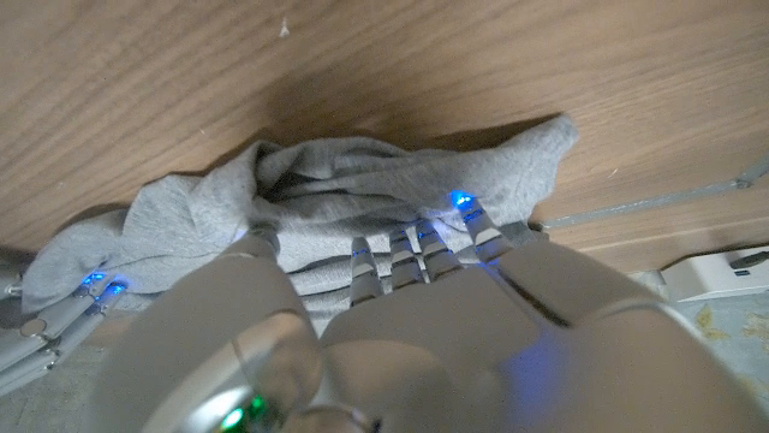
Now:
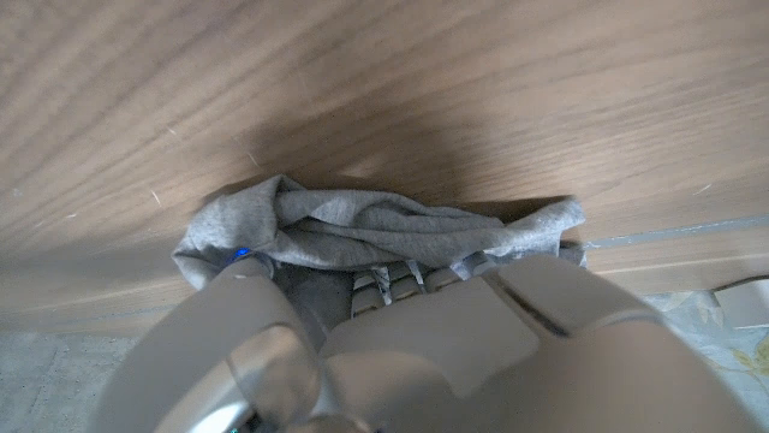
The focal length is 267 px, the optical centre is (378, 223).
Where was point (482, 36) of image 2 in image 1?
out of view
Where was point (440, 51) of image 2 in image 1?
out of view
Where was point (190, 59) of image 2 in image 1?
out of view
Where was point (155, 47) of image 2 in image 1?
out of view
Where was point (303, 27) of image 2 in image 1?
out of view
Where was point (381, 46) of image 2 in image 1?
out of view
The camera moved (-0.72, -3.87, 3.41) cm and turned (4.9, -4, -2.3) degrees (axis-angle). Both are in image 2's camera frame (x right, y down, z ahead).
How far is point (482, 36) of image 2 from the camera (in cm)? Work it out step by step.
Match in image 1: out of view, so can't triangulate
Depth ~ 6.9 cm
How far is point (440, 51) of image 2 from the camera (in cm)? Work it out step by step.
Match in image 1: out of view, so can't triangulate
Depth ~ 7.2 cm
